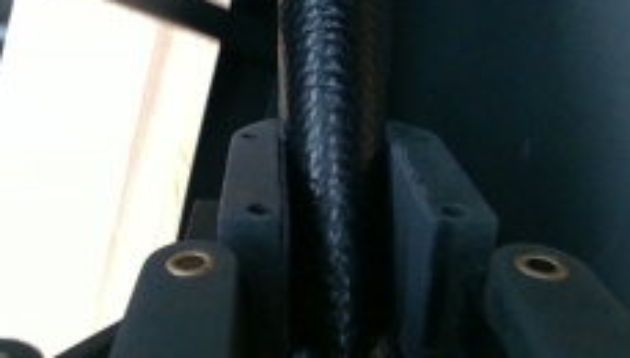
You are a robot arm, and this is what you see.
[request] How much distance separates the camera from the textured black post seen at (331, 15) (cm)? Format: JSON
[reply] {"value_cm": 10.4}
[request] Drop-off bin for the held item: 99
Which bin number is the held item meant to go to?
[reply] It is meant to go to bin 99.
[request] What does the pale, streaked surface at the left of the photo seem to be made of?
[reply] Light-coloured wood
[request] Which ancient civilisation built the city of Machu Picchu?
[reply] The Inca
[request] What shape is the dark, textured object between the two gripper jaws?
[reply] It is a long, rounded cylinder.
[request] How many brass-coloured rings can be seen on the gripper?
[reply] There are two brass-coloured rings.
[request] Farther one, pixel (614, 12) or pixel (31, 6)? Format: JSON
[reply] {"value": "pixel (31, 6)"}
